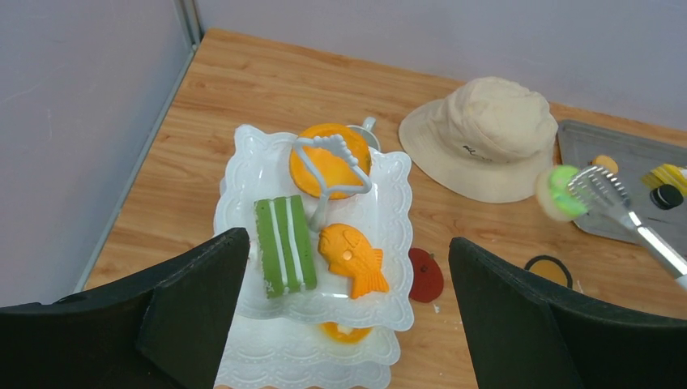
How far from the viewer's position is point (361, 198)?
28.3 cm

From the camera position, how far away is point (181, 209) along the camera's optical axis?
0.52 m

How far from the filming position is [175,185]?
53.7cm

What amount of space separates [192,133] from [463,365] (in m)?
0.55

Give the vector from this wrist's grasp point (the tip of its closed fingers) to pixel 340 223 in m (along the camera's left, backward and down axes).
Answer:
(0.006, -0.121, 0.001)

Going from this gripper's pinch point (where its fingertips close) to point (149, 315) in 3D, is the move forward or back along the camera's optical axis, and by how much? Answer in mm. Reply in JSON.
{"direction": "back", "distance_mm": 72}

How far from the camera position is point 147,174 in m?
0.54

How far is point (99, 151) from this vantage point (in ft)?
1.61

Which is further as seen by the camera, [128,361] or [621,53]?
[621,53]

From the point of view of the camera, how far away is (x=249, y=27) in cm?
68.3

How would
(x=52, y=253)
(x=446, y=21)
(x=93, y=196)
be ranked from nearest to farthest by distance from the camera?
(x=52, y=253), (x=93, y=196), (x=446, y=21)

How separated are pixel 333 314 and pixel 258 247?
0.07 metres

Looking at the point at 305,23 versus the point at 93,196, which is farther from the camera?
the point at 305,23

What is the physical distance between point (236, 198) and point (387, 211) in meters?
0.12

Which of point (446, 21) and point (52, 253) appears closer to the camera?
point (52, 253)

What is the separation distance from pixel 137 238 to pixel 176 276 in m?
0.48

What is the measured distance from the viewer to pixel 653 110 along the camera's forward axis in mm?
736

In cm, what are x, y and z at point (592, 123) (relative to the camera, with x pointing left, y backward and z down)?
(-51.9, -73.9, -15.9)

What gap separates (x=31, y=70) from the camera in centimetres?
36.4

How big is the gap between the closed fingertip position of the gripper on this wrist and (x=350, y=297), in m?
0.11

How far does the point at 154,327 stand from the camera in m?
0.08

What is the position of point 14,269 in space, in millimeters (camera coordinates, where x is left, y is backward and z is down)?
(377, -389, 80)

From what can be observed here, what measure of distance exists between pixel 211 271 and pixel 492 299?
0.09m

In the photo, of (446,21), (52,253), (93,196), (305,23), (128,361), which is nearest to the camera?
(128,361)

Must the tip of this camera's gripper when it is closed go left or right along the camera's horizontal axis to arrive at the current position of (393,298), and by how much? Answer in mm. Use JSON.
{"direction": "right", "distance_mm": 32}

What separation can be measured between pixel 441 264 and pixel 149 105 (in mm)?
558

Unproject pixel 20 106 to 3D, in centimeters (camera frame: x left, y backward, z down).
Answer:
(34.2, -35.9, -9.5)
